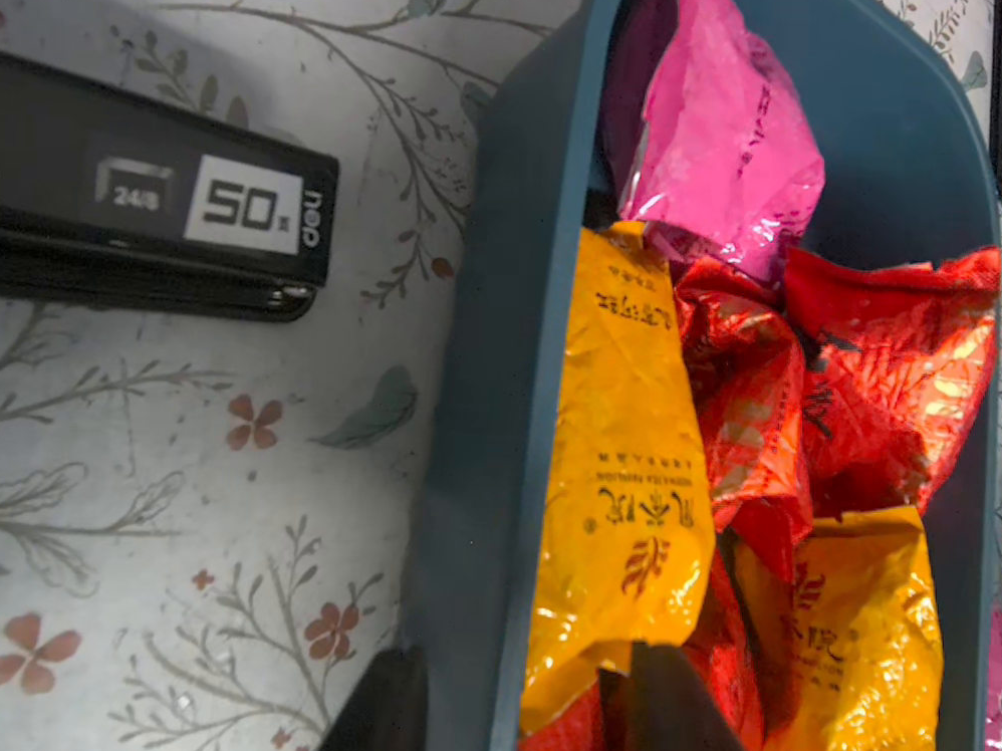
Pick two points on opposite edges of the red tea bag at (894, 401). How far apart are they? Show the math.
Physical span ≈ 6.1 cm
Endpoints: (892, 269), (896, 504)
Span in the image = sqrt((896 - 892)^2 + (504 - 269)^2) = 235 px
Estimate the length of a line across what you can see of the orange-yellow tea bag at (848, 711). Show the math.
Physical span ≈ 4.5 cm
Endpoints: (768, 721), (938, 700)
Span in the image = sqrt((938 - 768)^2 + (721 - 700)^2) = 171 px
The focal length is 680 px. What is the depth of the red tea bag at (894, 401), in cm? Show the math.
Distance from the camera = focal length * physical span / span in the image = 680 * 6.1 / 235 = 17.7 cm
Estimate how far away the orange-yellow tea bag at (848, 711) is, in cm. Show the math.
Distance from the camera = focal length * physical span / span in the image = 680 * 4.5 / 171 = 17.9 cm
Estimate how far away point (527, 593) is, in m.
0.11
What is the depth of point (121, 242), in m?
0.10
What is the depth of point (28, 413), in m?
0.13
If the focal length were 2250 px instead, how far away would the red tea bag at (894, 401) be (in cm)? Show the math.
Distance from the camera = focal length * physical span / span in the image = 2250 * 6.1 / 235 = 58.4 cm
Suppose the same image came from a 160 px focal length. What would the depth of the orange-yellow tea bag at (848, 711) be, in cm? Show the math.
Distance from the camera = focal length * physical span / span in the image = 160 * 4.5 / 171 = 4.2 cm
